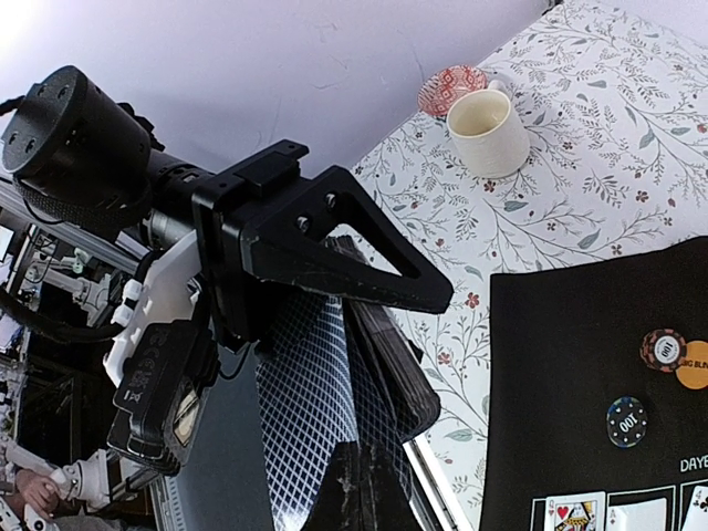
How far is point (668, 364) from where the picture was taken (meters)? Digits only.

0.256

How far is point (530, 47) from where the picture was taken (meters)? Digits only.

0.547

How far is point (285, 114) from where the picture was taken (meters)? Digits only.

0.624

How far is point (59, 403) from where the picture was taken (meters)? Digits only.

2.587

